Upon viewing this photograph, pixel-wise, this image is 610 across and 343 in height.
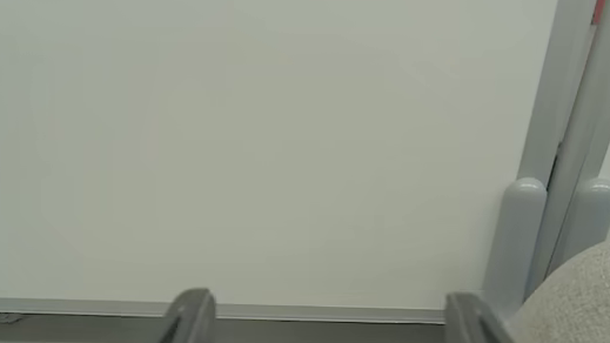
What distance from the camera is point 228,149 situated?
53.3cm

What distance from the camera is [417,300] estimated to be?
1.964ft

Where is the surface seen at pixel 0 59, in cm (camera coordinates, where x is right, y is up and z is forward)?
(-25.5, 9.3, 50.2)

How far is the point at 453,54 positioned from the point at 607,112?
0.15 metres

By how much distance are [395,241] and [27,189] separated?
1.173 feet

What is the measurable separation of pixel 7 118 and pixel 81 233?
12.6 centimetres

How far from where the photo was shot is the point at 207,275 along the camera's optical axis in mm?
592

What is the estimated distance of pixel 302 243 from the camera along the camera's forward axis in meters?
0.57

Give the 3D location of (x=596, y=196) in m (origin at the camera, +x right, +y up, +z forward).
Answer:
(0.270, -0.024, 0.535)

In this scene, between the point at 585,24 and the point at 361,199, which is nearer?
the point at 585,24

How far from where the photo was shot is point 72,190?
1.816ft

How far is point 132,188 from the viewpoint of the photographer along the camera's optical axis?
0.55 m

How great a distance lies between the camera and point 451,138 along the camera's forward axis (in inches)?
20.68

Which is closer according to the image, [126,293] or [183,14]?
[183,14]

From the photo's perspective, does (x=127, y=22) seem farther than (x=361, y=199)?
No

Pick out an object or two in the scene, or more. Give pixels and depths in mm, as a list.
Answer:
- grey post [567, 74]: 503 mm

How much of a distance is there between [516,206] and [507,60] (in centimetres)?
13.3

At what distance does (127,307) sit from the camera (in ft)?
2.00
